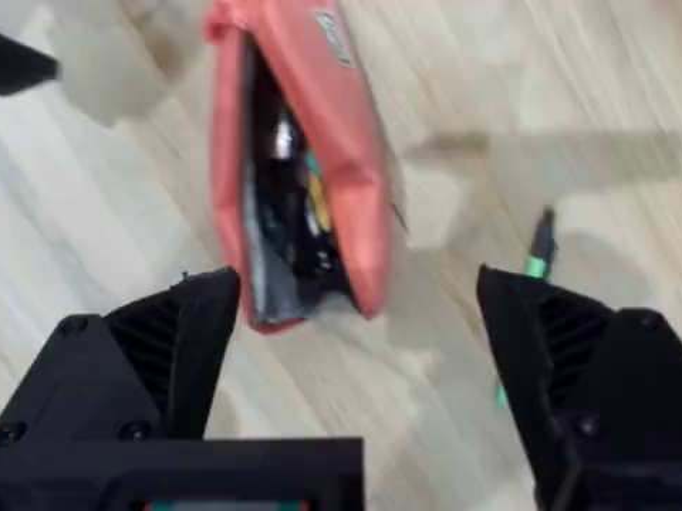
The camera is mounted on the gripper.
Give a pixel on a pen, and its distance along the optical axis in centimeters.
x=543, y=242, 34.2 centimetres
Camera-to-point at x=650, y=290 range?
34.3 centimetres
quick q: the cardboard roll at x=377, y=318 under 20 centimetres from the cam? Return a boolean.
This image doesn't seem to have a cardboard roll in it.
Say which is more distant from the camera: the point at x=444, y=398 or the point at x=240, y=63.
the point at x=444, y=398
